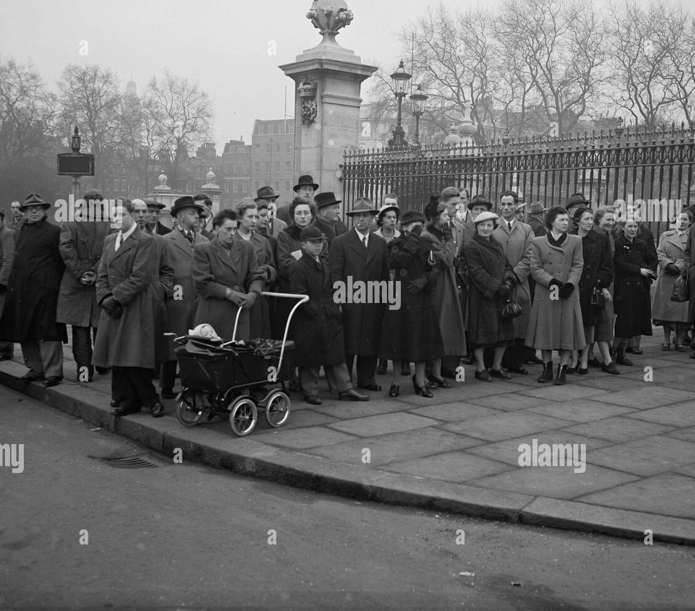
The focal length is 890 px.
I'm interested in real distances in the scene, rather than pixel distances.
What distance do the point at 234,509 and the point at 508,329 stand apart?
5.08m

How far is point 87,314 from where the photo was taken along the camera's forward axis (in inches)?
373

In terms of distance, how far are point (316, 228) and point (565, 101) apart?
4747cm

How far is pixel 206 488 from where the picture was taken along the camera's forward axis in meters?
6.10

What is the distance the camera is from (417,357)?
28.8 ft

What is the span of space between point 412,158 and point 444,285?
332 inches

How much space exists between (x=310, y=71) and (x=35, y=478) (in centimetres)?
1265

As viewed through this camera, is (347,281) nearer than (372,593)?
No

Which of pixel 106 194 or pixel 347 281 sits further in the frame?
pixel 106 194

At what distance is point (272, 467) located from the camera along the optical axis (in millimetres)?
6305

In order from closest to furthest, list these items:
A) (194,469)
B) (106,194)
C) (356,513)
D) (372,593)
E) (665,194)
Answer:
(372,593) → (356,513) → (194,469) → (665,194) → (106,194)

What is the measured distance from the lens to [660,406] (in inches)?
331

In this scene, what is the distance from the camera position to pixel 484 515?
5.45 metres

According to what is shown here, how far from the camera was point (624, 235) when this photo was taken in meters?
11.2

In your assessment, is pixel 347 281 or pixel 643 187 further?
pixel 643 187

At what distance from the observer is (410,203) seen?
17.7m

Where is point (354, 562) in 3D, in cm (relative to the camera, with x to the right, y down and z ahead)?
(4, 135, 463)

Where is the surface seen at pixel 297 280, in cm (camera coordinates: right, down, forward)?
(-47, -24, 841)

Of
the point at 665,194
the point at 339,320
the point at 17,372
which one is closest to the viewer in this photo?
the point at 339,320

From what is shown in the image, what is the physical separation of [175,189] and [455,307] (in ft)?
197

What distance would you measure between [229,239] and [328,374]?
1.69m

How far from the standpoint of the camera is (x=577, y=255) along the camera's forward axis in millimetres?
9717

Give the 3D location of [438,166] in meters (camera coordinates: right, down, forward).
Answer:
(1.76, -2.67, 17.08)
